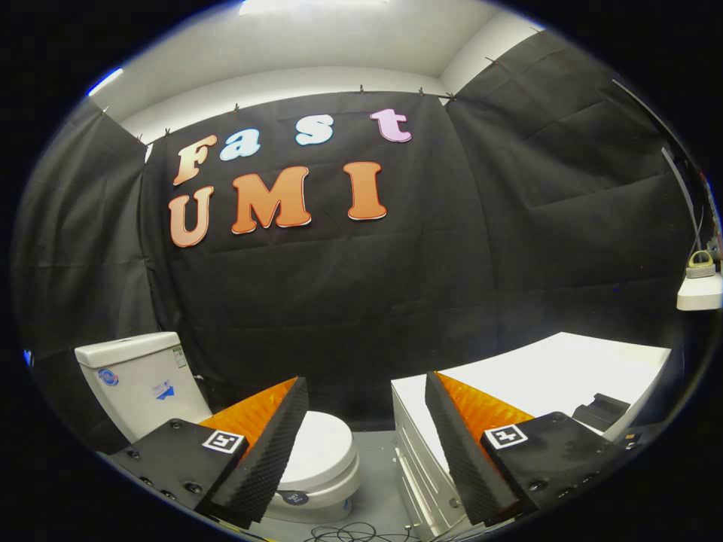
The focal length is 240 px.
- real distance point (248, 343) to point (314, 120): 138 cm
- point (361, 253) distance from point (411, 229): 26 cm
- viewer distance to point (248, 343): 104 cm
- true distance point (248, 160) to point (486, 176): 125 cm
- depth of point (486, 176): 108 cm
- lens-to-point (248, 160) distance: 104 cm
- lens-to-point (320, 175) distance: 105 cm
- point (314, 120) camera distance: 106 cm
